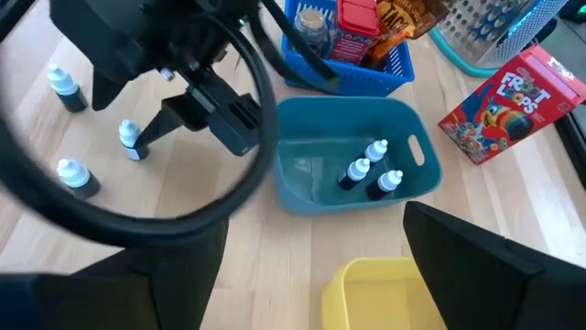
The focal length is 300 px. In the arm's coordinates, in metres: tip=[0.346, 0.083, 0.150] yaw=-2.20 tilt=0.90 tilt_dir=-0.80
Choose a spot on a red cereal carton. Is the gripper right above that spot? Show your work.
Red cereal carton: at (534, 91)
Going straight down, the gripper lands at: (262, 281)
Offset right in the image ≈ 0.248 m
Offset up in the image ≈ 0.168 m
Image right, in the arm's axes = (cos(yaw), sin(yaw)) = (cos(-2.20), sin(-2.20)) = (-0.589, -0.808)
Image up, in the arm's axes = (-sin(yaw), cos(yaw)) = (0.808, -0.589)
Move = offset right × image right + offset up × image up = 0.248 × (-0.589, -0.808) + 0.168 × (0.808, -0.589) = (-0.010, -0.299) m
New position = tip + move = (0.346, 0.083) + (-0.010, -0.299) = (0.336, -0.216) m
Length of the move = √((-0.010)² + (-0.299)²) = 0.299 m
Lined up (within 0.02 m)? 0.299 ≥ 0.02, so no
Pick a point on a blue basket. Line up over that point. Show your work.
Blue basket: at (363, 82)
Going straight down, the gripper lands at: (262, 281)
Offset right in the image ≈ 0.099 m
Offset up in the image ≈ 0.209 m
Image right, in the arm's axes = (cos(yaw), sin(yaw)) = (cos(-2.20), sin(-2.20)) = (-0.589, -0.808)
Image up, in the arm's axes = (-sin(yaw), cos(yaw)) = (0.808, -0.589)
Move = offset right × image right + offset up × image up = 0.099 × (-0.589, -0.808) + 0.209 × (0.808, -0.589) = (0.111, -0.203) m
New position = tip + move = (0.346, 0.083) + (0.111, -0.203) = (0.457, -0.120) m
Length of the move = √(0.111² + (-0.203)²) = 0.231 m
Lined up before moving (within 0.02 m)? 0.231 ≥ 0.02, so no
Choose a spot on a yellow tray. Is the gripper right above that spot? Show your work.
Yellow tray: at (377, 297)
Going straight down, the gripper lands at: (262, 281)
Offset right in the image ≈ 0.105 m
Offset up in the image ≈ -0.010 m
Image right, in the arm's axes = (cos(yaw), sin(yaw)) = (cos(-2.20), sin(-2.20)) = (-0.589, -0.808)
Image up, in the arm's axes = (-sin(yaw), cos(yaw)) = (0.808, -0.589)
Move = offset right × image right + offset up × image up = 0.105 × (-0.589, -0.808) + (-0.010) × (0.808, -0.589) = (-0.070, -0.079) m
New position = tip + move = (0.346, 0.083) + (-0.070, -0.079) = (0.276, 0.004) m
Length of the move = √((-0.070)² + (-0.079)²) = 0.106 m
Lined up (within 0.02 m)? 0.106 ≥ 0.02, so no
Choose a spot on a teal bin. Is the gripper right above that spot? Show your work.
Teal bin: at (330, 125)
Going straight down, the gripper lands at: (262, 281)
Offset right in the image ≈ 0.061 m
Offset up in the image ≈ 0.152 m
Image right, in the arm's axes = (cos(yaw), sin(yaw)) = (cos(-2.20), sin(-2.20)) = (-0.589, -0.808)
Image up, in the arm's axes = (-sin(yaw), cos(yaw)) = (0.808, -0.589)
Move = offset right × image right + offset up × image up = 0.061 × (-0.589, -0.808) + 0.152 × (0.808, -0.589) = (0.087, -0.139) m
New position = tip + move = (0.346, 0.083) + (0.087, -0.139) = (0.433, -0.056) m
Length of the move = √(0.087² + (-0.139)²) = 0.164 m
Lined up (within 0.02 m)? 0.164 ≥ 0.02, so no
